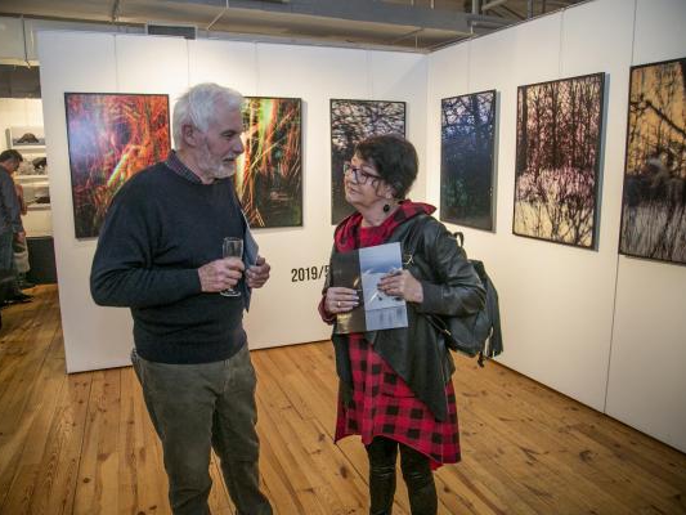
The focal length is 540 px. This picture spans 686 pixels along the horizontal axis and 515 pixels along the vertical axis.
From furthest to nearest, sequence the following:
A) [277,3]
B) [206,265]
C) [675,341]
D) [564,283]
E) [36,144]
[36,144], [277,3], [564,283], [675,341], [206,265]

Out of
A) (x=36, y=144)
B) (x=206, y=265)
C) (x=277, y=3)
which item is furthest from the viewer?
(x=36, y=144)

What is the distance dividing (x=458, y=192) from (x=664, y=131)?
198cm

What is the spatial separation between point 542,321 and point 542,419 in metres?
0.78

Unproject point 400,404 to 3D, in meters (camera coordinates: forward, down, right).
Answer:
(1.97, 0.54, 0.21)

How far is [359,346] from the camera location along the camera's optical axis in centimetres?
203

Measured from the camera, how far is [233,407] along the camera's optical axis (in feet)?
6.86

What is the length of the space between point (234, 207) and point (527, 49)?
3014 mm

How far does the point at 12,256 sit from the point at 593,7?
22.0 feet

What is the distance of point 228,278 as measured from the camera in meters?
1.80

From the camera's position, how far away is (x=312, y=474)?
9.84ft

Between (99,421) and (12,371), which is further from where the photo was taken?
(12,371)

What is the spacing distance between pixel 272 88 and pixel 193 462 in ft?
11.8

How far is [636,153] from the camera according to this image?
328 centimetres

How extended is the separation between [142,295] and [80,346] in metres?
3.17

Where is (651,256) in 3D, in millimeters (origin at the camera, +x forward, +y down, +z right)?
(3225, -4, 1821)

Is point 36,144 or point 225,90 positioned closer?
point 225,90

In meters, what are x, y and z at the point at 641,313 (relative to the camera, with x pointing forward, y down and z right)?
(3.35, 0.34, 1.83)

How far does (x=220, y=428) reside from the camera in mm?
2136

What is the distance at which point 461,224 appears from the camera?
16.3ft

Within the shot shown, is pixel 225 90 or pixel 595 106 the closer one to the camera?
pixel 225 90

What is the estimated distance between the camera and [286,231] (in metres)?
4.98

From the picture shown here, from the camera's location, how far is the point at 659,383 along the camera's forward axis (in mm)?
3278
